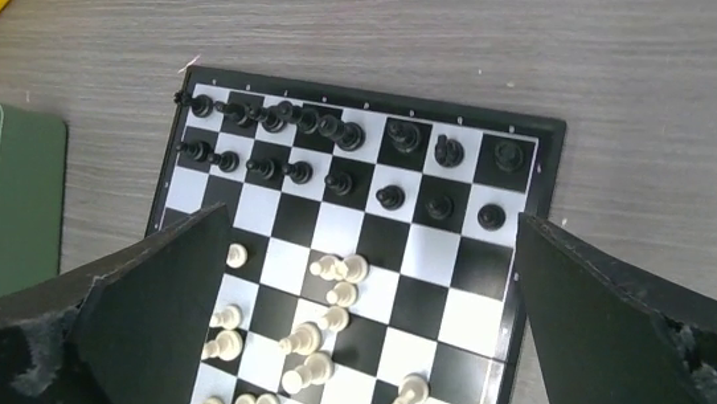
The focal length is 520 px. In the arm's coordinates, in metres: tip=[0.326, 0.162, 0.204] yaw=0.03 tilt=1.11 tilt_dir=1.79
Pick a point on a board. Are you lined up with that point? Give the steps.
Board: at (437, 313)
Going straight down, the gripper lands at: (477, 248)
Gap right in the image ≈ -0.025 m
Gap up in the image ≈ -0.037 m
Image right, in the arm's axes = (cos(yaw), sin(yaw)) = (cos(0.03), sin(0.03)) = (1.000, 0.030)
Image up, in the arm's axes = (-sin(yaw), cos(yaw)) = (-0.030, 1.000)
Move = gap right · image right + gap up · image up = -0.025 · (1.000, 0.030) + (-0.037) · (-0.030, 1.000) = (-0.024, -0.038) m
Target = tip + move = (0.326, 0.162) + (-0.024, -0.038) = (0.302, 0.124) m
Distance to move = √((-0.024)² + (-0.038)²) = 0.045 m
Lined up (within 0.02 m)? 0.045 ≥ 0.02, so no
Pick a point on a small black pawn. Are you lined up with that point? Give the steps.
Small black pawn: at (299, 171)
Going straight down, the gripper lands at: (477, 248)
Gap right in the image ≈ -0.112 m
Gap up in the image ≈ 0.050 m
Image right, in the arm's axes = (cos(yaw), sin(yaw)) = (cos(0.03), sin(0.03)) = (1.000, 0.030)
Image up, in the arm's axes = (-sin(yaw), cos(yaw)) = (-0.030, 1.000)
Move = gap right · image right + gap up · image up = -0.112 · (1.000, 0.030) + 0.050 · (-0.030, 1.000) = (-0.114, 0.047) m
Target = tip + move = (0.326, 0.162) + (-0.114, 0.047) = (0.212, 0.209) m
Distance to move = √((-0.114)² + 0.047²) = 0.123 m
Lined up (within 0.02 m)? 0.123 ≥ 0.02, so no
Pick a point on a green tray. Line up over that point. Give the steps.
Green tray: at (8, 147)
Going straight down, the gripper lands at: (477, 248)
Gap right in the image ≈ -0.352 m
Gap up in the image ≈ 0.078 m
Image right, in the arm's axes = (cos(yaw), sin(yaw)) = (cos(0.03), sin(0.03)) = (1.000, 0.030)
Image up, in the arm's axes = (-sin(yaw), cos(yaw)) = (-0.030, 1.000)
Move = gap right · image right + gap up · image up = -0.352 · (1.000, 0.030) + 0.078 · (-0.030, 1.000) = (-0.354, 0.067) m
Target = tip + move = (0.326, 0.162) + (-0.354, 0.067) = (-0.028, 0.229) m
Distance to move = √((-0.354)² + 0.067²) = 0.360 m
Already lined up (within 0.02 m)? 0.360 ≥ 0.02, so no
